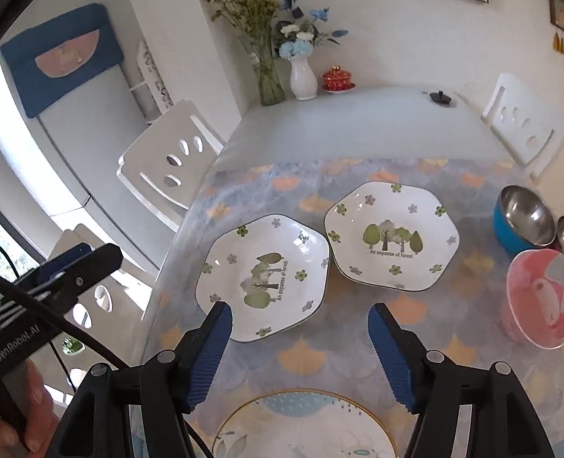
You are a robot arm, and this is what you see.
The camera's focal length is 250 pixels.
<question>dist pixel (318, 291) to pixel (164, 101)?
Options: 0.848 m | 1.258 m</question>
<answer>0.848 m</answer>
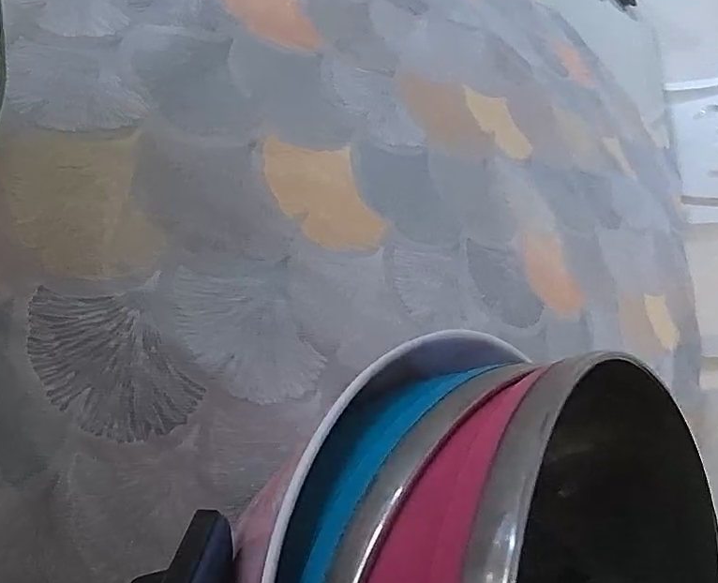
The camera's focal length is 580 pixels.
<question>dist pixel (289, 102) to pixel (384, 416)?
Options: 0.047 m | 0.152 m | 0.070 m | 0.103 m</question>
<answer>0.152 m</answer>
